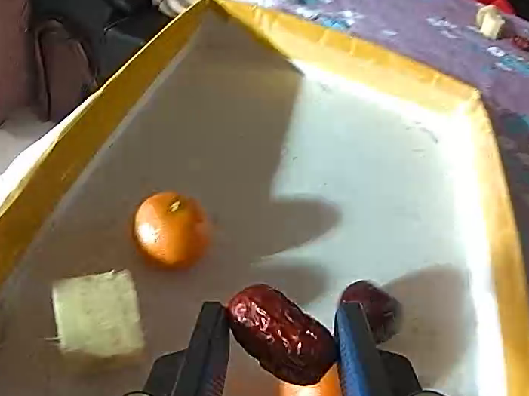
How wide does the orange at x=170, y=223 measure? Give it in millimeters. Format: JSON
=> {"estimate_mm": 35}
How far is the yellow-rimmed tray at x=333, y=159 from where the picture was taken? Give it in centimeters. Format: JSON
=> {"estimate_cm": 29.4}
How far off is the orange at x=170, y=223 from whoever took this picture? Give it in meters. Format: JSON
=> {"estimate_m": 0.192}
